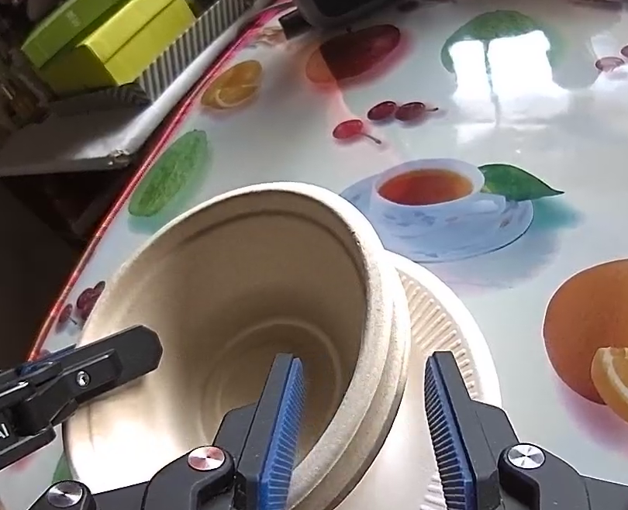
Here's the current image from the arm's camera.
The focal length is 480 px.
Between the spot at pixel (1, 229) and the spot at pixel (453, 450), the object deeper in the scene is the spot at pixel (1, 229).
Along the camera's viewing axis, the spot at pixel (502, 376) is 168 mm out.
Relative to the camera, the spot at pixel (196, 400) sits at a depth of 190 mm.
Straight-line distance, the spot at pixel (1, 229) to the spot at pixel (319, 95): 979 mm.
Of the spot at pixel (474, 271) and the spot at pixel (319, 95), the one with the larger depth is the spot at pixel (319, 95).
